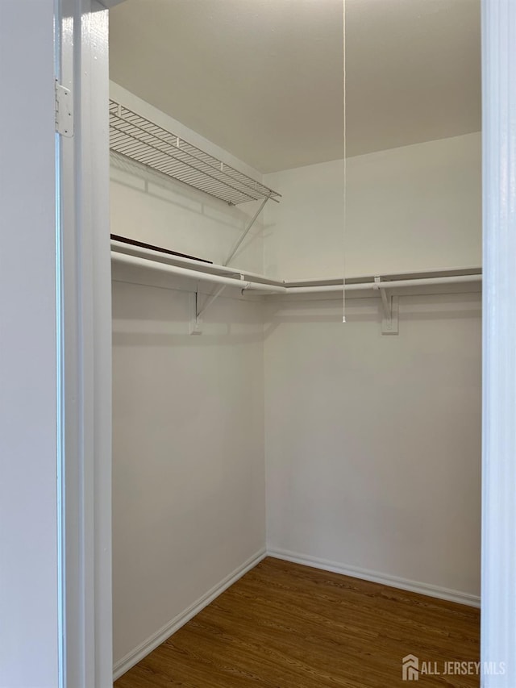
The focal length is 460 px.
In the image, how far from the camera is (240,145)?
2529 mm

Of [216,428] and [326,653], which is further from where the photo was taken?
[216,428]

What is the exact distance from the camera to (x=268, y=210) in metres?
3.03

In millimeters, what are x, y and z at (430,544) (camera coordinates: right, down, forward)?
(961, 1116, 2564)

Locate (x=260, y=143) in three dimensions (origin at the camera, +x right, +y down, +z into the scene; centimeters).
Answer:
(2, -109, 252)

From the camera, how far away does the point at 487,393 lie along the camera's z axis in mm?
517

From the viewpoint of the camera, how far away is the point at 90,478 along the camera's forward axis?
0.95 meters

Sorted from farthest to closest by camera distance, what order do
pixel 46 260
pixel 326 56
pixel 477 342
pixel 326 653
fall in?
1. pixel 477 342
2. pixel 326 653
3. pixel 326 56
4. pixel 46 260

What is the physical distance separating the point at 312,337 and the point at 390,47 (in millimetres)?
1617

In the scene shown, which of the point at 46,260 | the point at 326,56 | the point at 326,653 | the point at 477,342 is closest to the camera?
the point at 46,260

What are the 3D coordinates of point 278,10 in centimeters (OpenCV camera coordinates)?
(7, -106, 146)

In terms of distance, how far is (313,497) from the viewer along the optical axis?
2.91 m

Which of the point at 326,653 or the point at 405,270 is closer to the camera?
the point at 326,653

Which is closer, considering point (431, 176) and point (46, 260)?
point (46, 260)

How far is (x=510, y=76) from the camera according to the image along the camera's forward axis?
489 millimetres

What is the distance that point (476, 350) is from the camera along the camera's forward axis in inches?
95.5

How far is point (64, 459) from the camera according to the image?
2.99ft

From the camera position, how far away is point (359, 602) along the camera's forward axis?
2482mm

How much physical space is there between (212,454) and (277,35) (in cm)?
195

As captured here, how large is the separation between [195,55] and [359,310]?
1.59m

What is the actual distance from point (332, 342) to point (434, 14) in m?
1.72

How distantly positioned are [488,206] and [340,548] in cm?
271

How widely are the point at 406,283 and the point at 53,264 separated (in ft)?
5.88
